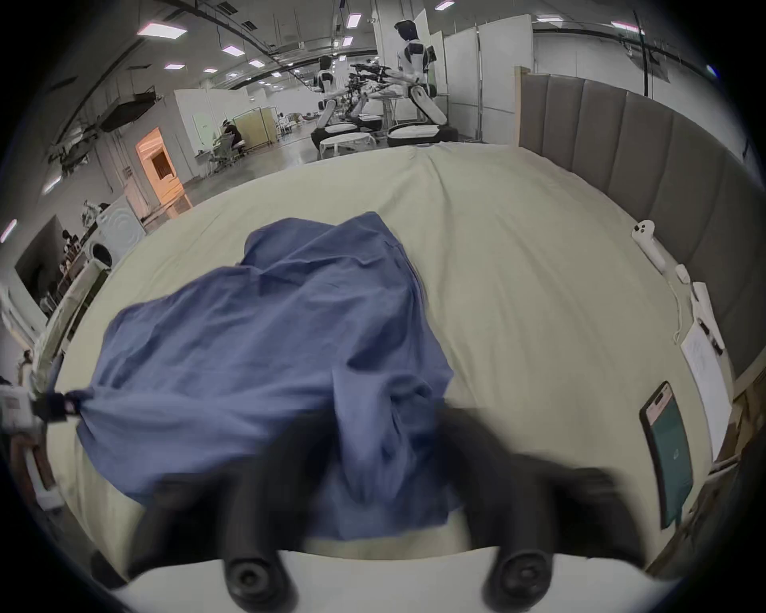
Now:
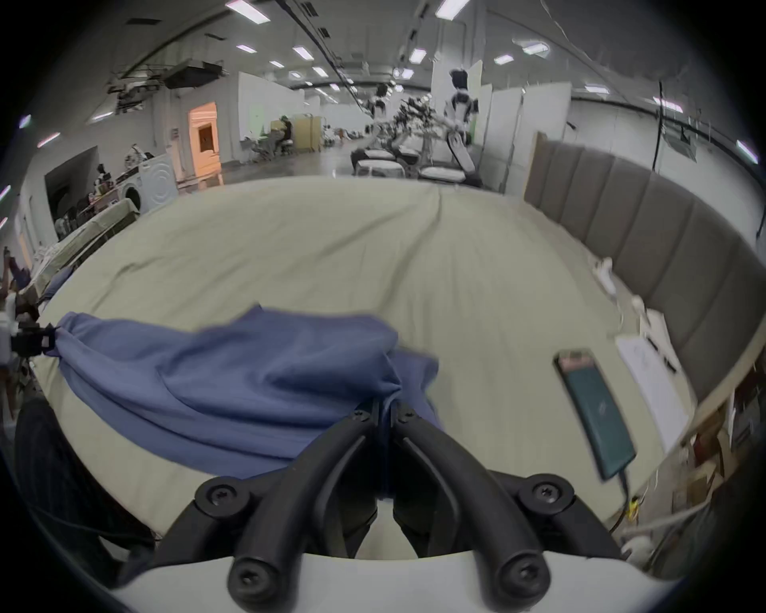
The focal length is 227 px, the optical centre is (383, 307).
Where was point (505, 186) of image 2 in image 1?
[481, 133]
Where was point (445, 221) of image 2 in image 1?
[457, 200]
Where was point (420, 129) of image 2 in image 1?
[376, 92]
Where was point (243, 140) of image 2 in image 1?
[198, 154]
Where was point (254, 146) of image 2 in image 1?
[211, 156]
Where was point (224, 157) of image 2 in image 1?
[184, 177]
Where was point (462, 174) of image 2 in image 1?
[435, 128]
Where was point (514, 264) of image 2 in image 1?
[568, 256]
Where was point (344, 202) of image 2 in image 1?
[315, 203]
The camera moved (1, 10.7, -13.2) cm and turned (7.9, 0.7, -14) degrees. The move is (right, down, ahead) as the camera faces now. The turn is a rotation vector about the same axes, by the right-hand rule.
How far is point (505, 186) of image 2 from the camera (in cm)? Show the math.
Same point in image 1: (481, 133)
Lens distortion: too large to triangulate
Depth by eye ≈ 273.7 cm
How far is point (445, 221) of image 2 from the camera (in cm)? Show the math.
Same point in image 1: (457, 200)
Lens distortion: too large to triangulate
Depth by eye ≈ 50.7 cm
